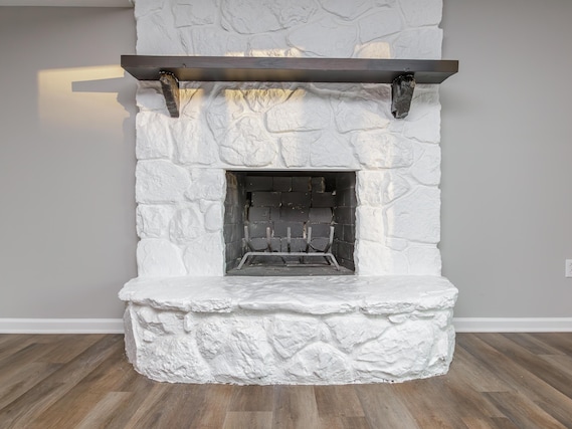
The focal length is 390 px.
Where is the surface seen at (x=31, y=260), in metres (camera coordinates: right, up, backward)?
(-1.45, -0.26, -2.22)

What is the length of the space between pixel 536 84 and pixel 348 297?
1.67m

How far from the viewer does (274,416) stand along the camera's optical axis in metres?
1.37

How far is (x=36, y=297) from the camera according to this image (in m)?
2.23

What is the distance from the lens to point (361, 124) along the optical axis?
6.70 ft

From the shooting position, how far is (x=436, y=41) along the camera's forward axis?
2.04 meters

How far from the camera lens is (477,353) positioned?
1.91 metres

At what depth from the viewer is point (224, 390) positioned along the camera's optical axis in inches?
62.3

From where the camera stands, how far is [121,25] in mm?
2167

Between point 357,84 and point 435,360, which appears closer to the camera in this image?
point 435,360

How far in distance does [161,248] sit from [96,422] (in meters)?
0.89

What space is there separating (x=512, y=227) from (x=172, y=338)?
6.26 feet

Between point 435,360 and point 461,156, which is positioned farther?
point 461,156

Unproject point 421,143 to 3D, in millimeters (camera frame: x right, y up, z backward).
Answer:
(724, 380, -2056)

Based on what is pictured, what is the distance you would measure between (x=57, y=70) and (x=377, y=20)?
70.4 inches

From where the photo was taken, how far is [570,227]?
7.22 ft

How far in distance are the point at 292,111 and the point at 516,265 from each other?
1541 mm

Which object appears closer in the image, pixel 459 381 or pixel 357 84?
pixel 459 381

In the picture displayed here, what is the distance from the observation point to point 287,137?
204 centimetres

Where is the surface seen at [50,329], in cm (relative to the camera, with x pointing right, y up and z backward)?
(-134, -65, -222)

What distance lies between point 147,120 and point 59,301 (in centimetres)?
116
